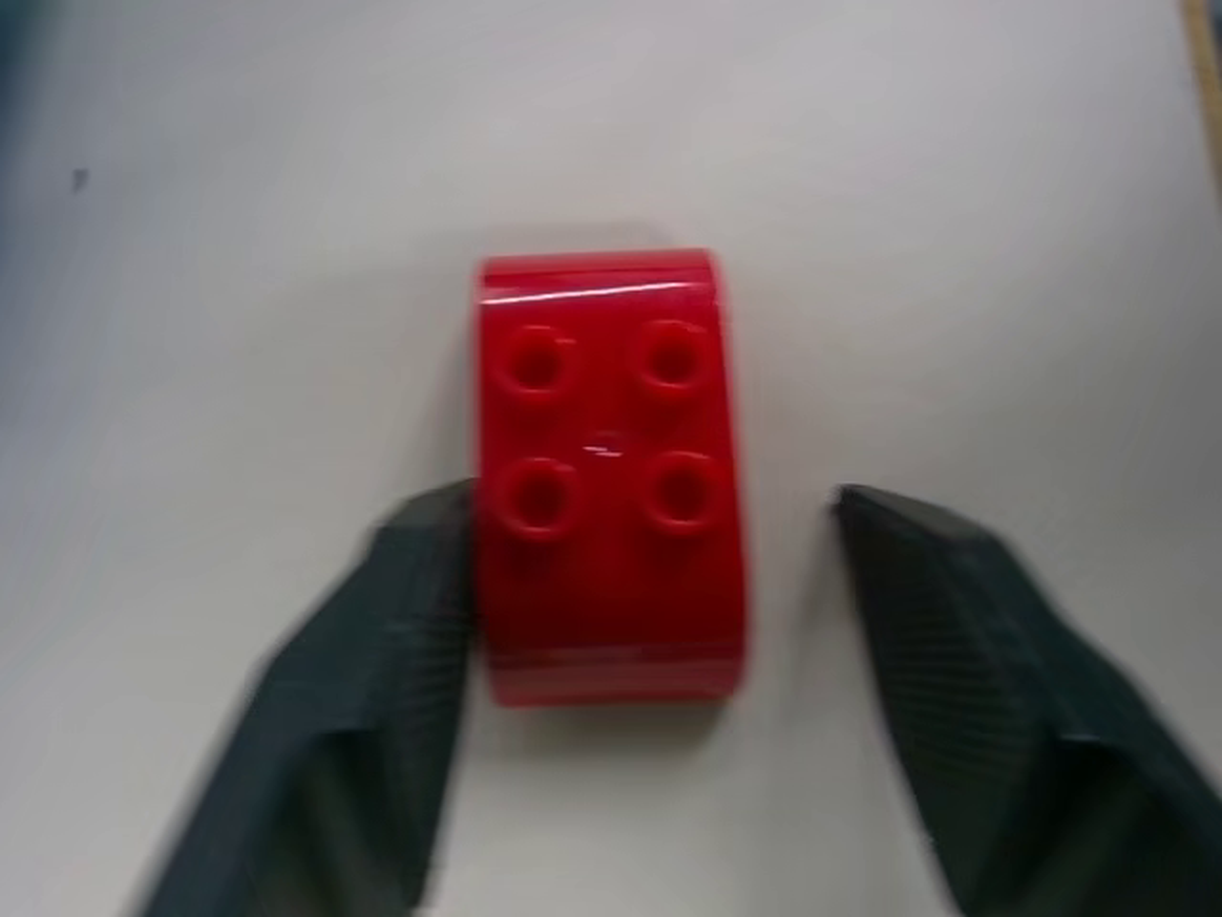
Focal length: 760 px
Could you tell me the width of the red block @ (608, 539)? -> I'd estimate 3 centimeters.
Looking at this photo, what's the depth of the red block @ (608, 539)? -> The red block @ (608, 539) sits about 8 centimeters away.
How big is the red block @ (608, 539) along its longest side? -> That's around 5 centimeters.
